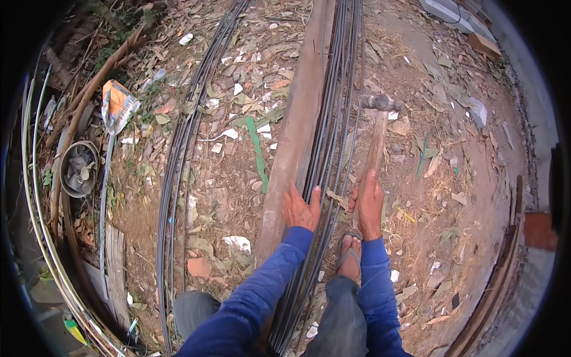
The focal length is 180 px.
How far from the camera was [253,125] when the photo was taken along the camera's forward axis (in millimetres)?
670

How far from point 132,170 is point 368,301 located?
107.8cm

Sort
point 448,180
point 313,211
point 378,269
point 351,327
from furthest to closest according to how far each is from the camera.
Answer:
point 448,180
point 313,211
point 378,269
point 351,327

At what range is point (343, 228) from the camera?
24.76 inches

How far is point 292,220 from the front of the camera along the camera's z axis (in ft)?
1.542

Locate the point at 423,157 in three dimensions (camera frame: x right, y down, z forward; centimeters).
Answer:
(57.8, -12.8, 58.3)

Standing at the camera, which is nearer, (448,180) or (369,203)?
(369,203)

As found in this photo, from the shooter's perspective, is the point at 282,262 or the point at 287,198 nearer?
the point at 282,262

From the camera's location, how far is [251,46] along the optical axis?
2.145 feet

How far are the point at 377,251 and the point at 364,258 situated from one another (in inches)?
1.53

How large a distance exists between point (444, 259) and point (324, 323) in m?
0.692

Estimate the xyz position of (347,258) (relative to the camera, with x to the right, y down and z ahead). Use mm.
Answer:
(222, 245, 582)

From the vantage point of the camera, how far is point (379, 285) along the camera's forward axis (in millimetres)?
313

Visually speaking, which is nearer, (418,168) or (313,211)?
(313,211)

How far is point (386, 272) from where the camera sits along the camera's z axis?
12.54 inches

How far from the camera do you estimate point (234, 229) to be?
672mm

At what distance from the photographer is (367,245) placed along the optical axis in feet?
1.198

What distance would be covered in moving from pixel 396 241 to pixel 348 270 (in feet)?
0.751

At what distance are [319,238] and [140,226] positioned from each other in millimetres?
829

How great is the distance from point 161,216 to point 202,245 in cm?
23.2

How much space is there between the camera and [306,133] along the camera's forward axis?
0.573 m

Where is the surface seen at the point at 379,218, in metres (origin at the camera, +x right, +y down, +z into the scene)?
(0.204, 0.063, 0.349)

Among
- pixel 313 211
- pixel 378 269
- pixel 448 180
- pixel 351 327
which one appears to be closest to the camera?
pixel 351 327
